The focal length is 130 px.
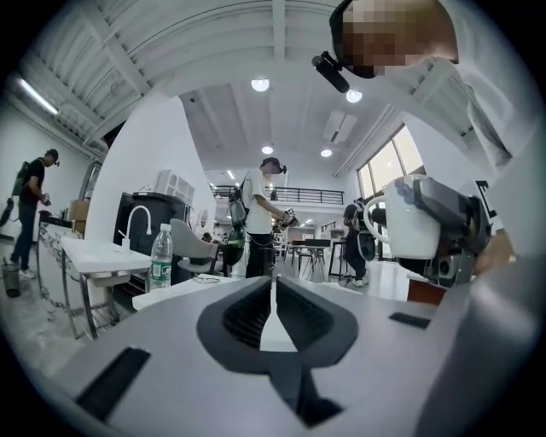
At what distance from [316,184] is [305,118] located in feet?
10.183

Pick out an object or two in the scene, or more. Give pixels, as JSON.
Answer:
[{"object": "mug", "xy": [416, 228]}]

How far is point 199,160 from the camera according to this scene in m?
3.076

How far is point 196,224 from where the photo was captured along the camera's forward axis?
2991 mm

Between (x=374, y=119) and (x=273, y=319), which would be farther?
(x=374, y=119)

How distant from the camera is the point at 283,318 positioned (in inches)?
3.70

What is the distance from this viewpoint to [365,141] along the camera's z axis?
3605 mm

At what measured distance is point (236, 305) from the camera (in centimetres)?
6.5

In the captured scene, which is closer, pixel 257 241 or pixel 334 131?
pixel 257 241

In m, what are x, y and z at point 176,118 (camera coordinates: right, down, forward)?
(-1.962, -1.990, 1.866)

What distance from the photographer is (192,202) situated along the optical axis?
109.77 inches

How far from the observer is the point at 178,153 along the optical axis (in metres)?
2.208

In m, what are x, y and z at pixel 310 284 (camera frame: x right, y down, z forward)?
(0.029, 0.053, 0.090)

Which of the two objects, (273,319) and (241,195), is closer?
(273,319)

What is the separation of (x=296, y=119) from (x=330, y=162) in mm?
2686

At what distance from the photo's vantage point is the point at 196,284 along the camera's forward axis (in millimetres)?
414

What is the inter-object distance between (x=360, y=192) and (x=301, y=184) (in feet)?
8.777

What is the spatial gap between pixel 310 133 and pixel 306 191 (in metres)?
2.531
